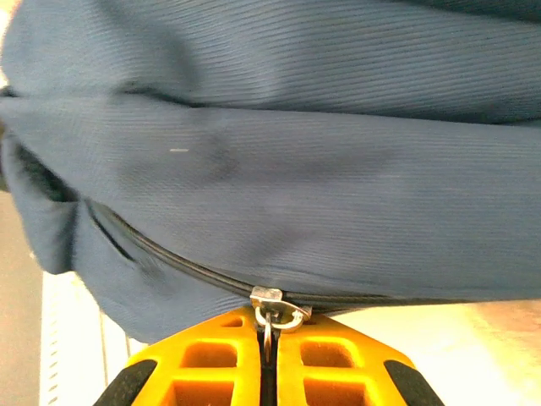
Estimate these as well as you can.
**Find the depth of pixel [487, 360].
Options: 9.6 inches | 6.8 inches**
6.8 inches

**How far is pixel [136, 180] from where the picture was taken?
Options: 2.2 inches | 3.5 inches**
3.5 inches

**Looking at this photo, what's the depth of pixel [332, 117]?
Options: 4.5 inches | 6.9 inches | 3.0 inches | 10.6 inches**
3.0 inches

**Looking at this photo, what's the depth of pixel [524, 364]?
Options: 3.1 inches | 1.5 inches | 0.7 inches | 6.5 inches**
6.5 inches

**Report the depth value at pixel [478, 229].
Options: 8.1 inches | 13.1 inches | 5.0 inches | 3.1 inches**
3.1 inches

